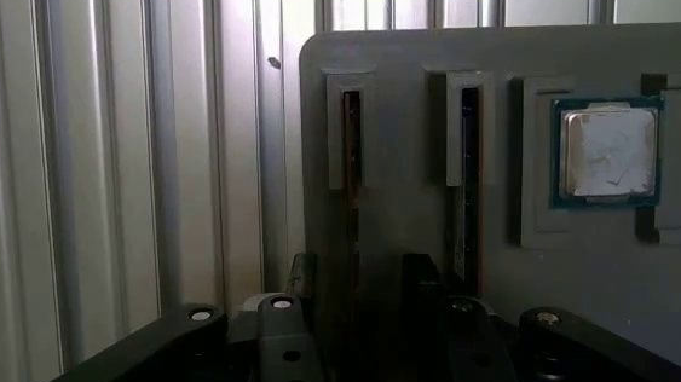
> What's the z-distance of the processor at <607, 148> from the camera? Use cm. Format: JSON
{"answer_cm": 15.6}
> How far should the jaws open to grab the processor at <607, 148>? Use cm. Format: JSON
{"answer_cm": 3.5}
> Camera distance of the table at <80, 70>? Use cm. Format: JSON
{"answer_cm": 17.3}
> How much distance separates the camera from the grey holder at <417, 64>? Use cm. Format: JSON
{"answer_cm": 16.4}
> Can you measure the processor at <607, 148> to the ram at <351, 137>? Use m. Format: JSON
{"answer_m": 0.085}
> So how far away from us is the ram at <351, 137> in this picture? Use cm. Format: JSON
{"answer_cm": 15.7}
